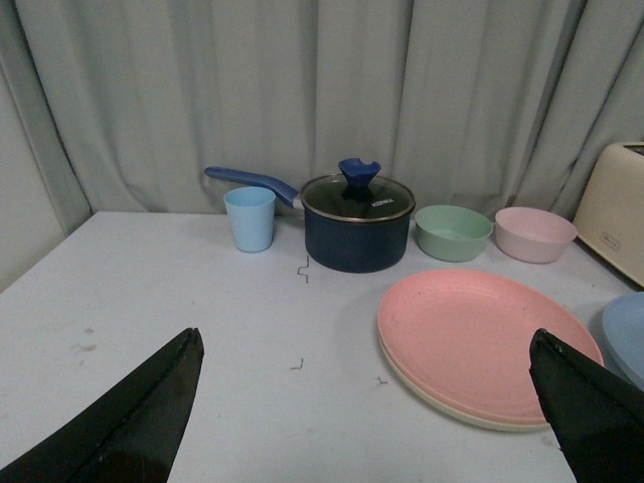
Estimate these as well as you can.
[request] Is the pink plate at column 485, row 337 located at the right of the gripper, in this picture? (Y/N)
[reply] Y
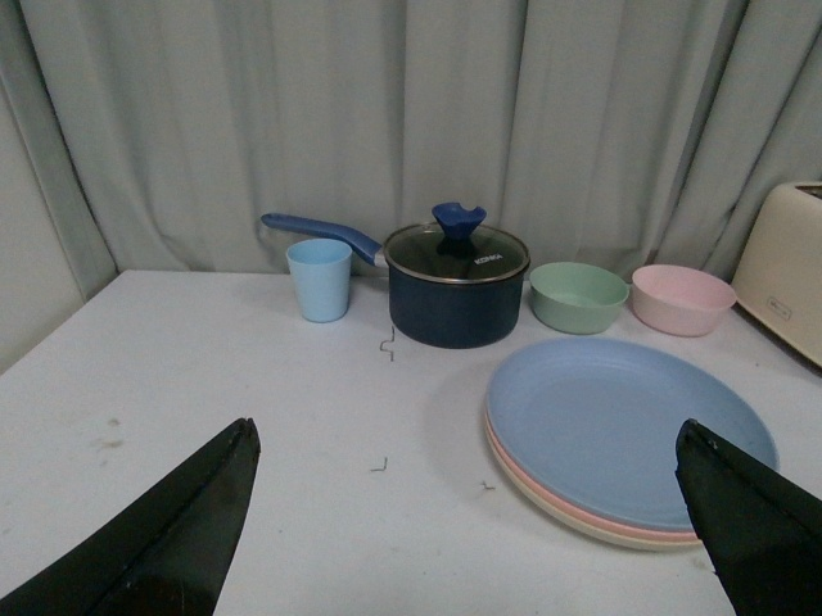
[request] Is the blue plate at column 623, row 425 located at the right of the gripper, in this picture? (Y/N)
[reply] Y
